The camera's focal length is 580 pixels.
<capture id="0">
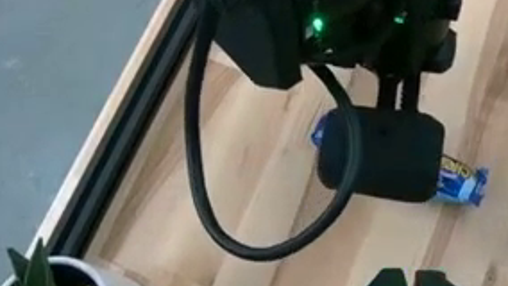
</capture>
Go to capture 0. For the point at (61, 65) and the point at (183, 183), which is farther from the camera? point at (61, 65)
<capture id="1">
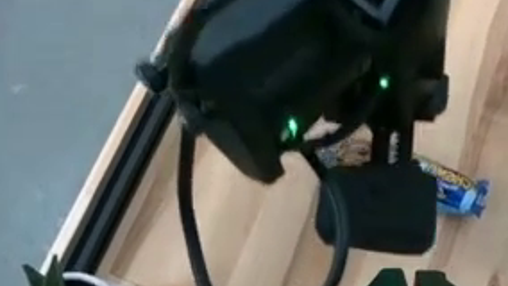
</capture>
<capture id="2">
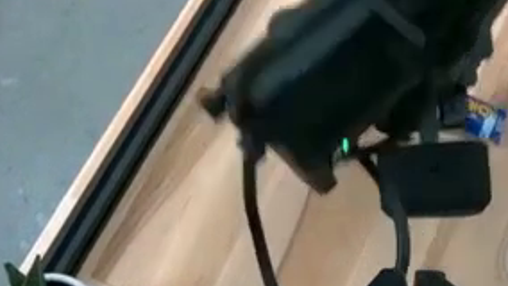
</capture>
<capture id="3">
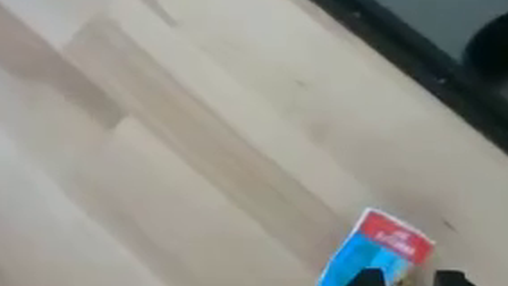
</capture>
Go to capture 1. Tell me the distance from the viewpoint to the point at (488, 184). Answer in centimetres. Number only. 40.6
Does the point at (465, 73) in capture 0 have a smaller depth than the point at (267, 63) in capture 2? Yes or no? No
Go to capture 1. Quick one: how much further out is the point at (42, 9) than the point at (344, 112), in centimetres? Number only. 138.8
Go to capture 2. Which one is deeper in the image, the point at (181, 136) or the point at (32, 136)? point at (32, 136)
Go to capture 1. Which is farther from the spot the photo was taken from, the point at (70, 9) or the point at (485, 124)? point at (70, 9)
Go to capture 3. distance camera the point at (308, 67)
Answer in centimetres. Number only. 27.1
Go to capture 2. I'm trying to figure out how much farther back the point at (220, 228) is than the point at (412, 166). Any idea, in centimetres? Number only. 12.6
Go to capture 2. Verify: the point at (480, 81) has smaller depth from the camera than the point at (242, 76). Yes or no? No
